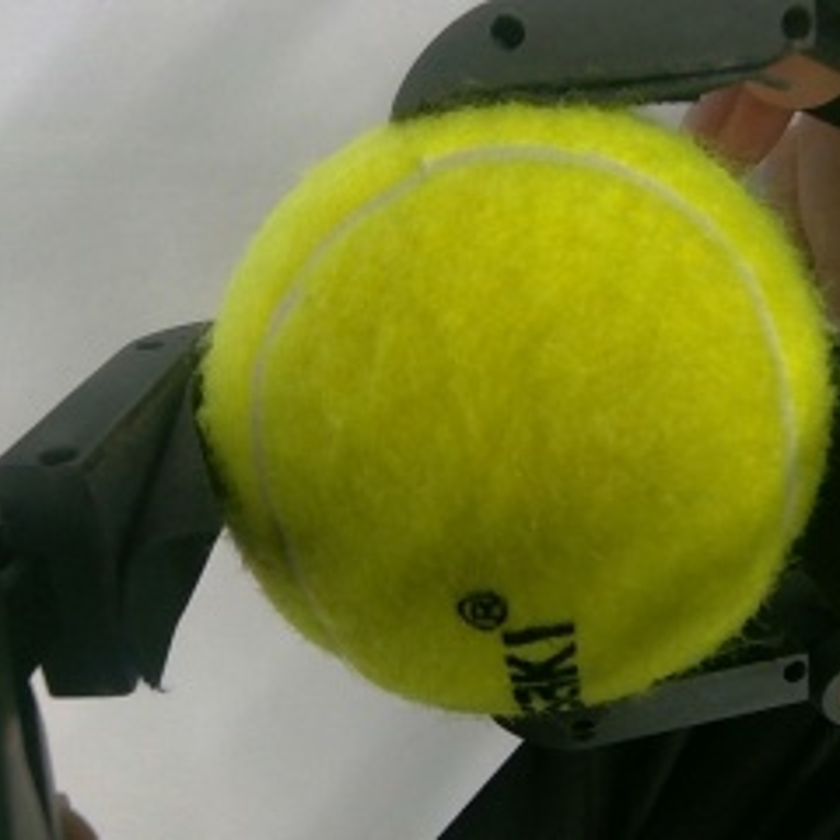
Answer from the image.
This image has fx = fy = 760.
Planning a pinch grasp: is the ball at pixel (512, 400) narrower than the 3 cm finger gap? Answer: nope
